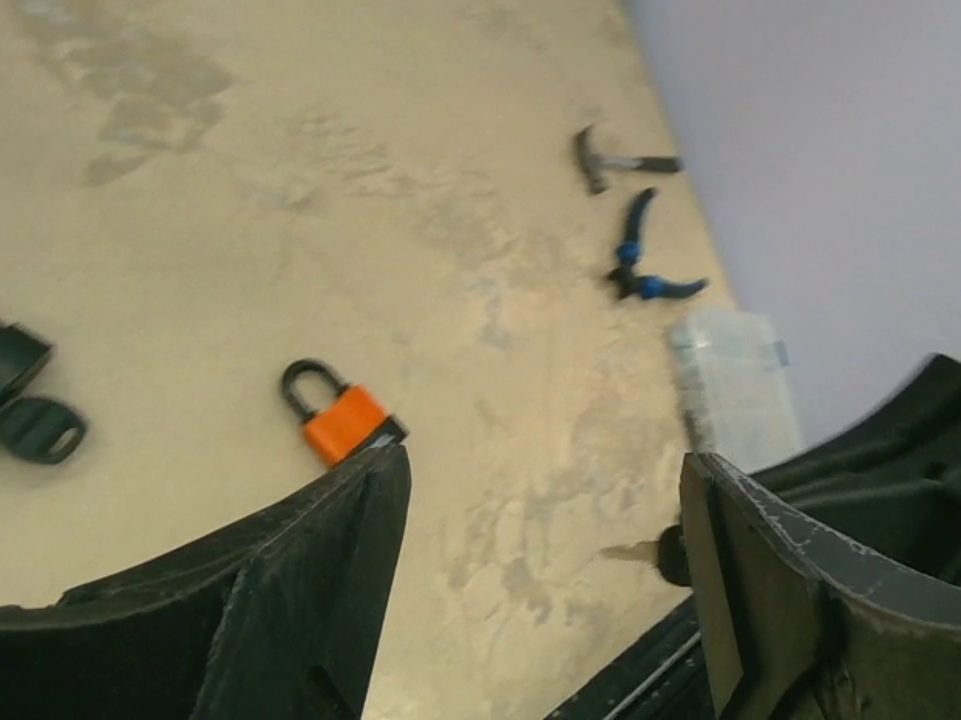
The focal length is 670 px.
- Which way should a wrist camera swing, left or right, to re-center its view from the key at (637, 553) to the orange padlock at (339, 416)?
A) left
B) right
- A
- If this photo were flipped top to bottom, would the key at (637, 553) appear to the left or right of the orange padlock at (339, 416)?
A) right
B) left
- A
